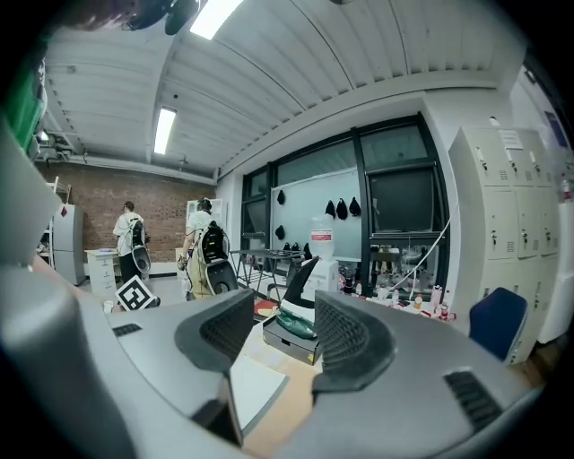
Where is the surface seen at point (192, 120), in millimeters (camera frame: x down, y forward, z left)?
(-1744, 1650, 1519)

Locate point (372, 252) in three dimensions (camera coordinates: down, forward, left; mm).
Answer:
(332, 1498, -1100)

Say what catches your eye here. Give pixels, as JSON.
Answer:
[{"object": "notebook", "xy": [256, 390]}]

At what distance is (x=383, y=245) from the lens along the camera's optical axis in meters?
1.390

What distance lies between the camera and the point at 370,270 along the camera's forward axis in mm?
1517

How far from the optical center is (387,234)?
4.356 feet

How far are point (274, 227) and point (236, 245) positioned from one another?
122.7 centimetres

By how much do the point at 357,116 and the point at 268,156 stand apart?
1711 millimetres

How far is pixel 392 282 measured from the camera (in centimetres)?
134.4

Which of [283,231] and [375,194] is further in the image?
[283,231]

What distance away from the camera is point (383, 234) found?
4.454 feet

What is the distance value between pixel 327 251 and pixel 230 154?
9.908 ft

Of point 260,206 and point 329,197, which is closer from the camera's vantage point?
point 329,197

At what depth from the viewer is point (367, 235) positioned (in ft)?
4.722

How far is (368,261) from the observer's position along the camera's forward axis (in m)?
1.425

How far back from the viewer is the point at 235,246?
317.4 centimetres

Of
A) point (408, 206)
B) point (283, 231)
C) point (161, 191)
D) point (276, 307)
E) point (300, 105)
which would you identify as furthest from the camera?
point (161, 191)

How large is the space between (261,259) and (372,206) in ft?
7.835
